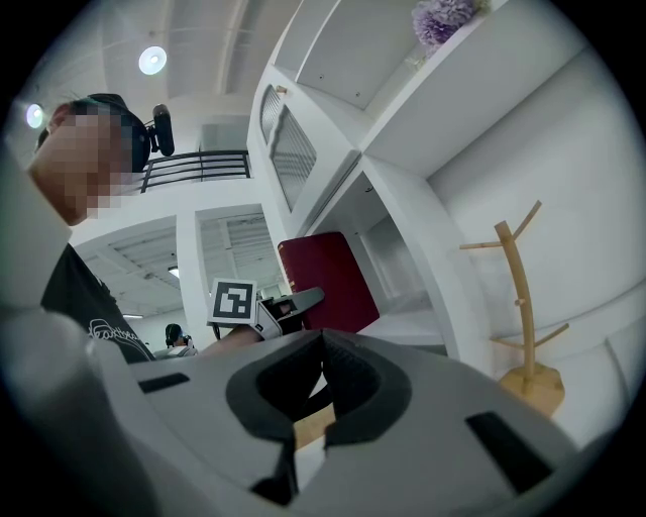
Operator: What's the camera depth reading for the surface at (382, 326)?
(A) 26.4 centimetres
(B) 13.4 centimetres
(C) 6.8 centimetres
Robot: A
Operator: Give the depth of the surface at (245, 239) relative to the camera.
(A) 253.7 centimetres
(B) 383.8 centimetres
Robot: A
Operator: Between the surface at (383, 302) and the surface at (254, 209), how much farther out is the latter?
(A) 70.3 centimetres
(B) 244.6 centimetres
(C) 131.1 centimetres
(D) 456.5 centimetres
Robot: C
Operator: The surface at (276, 144) or the surface at (313, 257): which one is nearer the camera?
(A) the surface at (276, 144)
(B) the surface at (313, 257)
Robot: B
Operator: Please determine how far apart the surface at (245, 239) and the surface at (276, 144) are.
(A) 114.9 centimetres
(B) 535.0 centimetres
(C) 247.9 centimetres
Robot: C
Operator: Compute the depth of the surface at (397, 252) in camera coordinates.
(A) 42.4 centimetres
(B) 89.7 centimetres
(C) 20.1 centimetres
Robot: A
